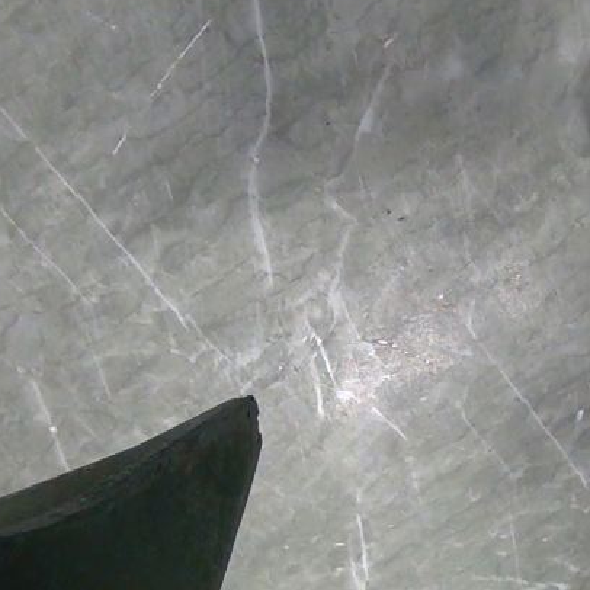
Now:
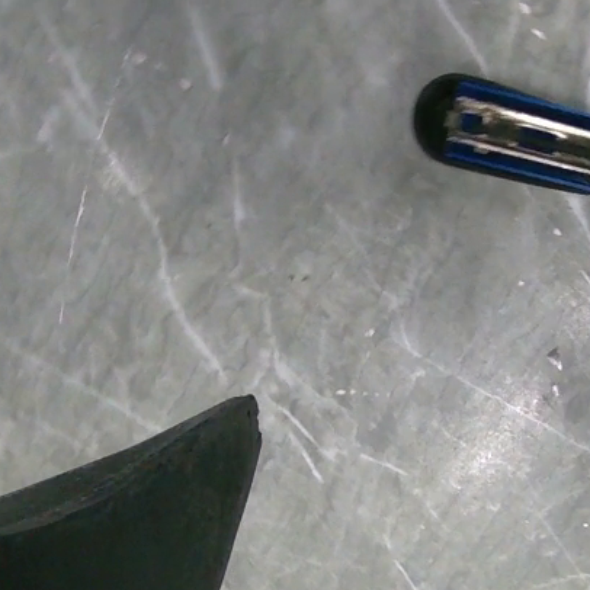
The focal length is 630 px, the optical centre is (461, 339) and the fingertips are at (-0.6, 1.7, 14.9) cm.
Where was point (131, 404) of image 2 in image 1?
[156, 271]
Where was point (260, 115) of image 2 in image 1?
[437, 33]
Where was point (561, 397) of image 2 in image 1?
[582, 422]
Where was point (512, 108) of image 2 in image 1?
out of view
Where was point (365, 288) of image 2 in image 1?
[456, 253]
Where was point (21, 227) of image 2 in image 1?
[110, 33]
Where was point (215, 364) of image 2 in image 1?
[267, 266]
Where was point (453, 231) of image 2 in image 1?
[565, 234]
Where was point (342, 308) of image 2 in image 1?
[423, 263]
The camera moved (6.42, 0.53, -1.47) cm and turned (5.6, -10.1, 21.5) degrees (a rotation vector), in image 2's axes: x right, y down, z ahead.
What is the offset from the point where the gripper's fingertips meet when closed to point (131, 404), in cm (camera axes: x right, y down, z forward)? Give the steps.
Same point in image 1: (156, 271)
Lens distortion: small
With the camera's turn undone = (156, 271) rotated by (-5.6, 10.1, -21.5) degrees = (288, 423)
Shift in x = 288 - 131 = 157 px
Pixels from centre = 288 - 461 = -173 px
Depth = (focal length × move right - pixels from centre × move ahead) / shift = (630 × 6.42 - (-173) × (-1.47)) / 157 = (4044.6 - 254.31) / 157 = 3790.29 / 157 = 24.1 cm
Right of the camera ≈ -12.8 cm
Down from the camera ≈ 2.5 cm
From the fingertips = (right, down, depth) - fingertips = (-12.8, 2.5, 24.1) - (-0.6, 1.7, 14.9) = (-12.2, 0.8, 9.2) cm
Between the fingers? no
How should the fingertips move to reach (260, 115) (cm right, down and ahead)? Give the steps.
Same point in image 1: (437, 33)
Lens distortion: small
With the camera's turn undone = (437, 33) rotated by (-5.6, 10.1, -21.5) degrees = (450, 115)
Shift in x = 450 - 260 = 190 px
Pixels from centre = 450 - 461 = -11 px
Depth = (focal length × move right - pixels from centre × move ahead) / shift = (630 × 6.42 - (-11) × (-1.47)) / 190 = (4044.6 - 16.17) / 190 = 4028.43 / 190 = 21.2 cm
Right of the camera = (x - centre x) × depth / focal length = (260 - 461) × 21.2 / 630 = -6.8 cm
Down from the camera = (y - centre y) × depth / focal length = (115 - 339) × 21.2 / 630 = -7.5 cm
From the fingertips = (right, down, depth) - fingertips = (-6.8, -7.5, 21.2) - (-0.6, 1.7, 14.9) = (-6.2, -9.2, 6.3) cm
Between the fingers? no
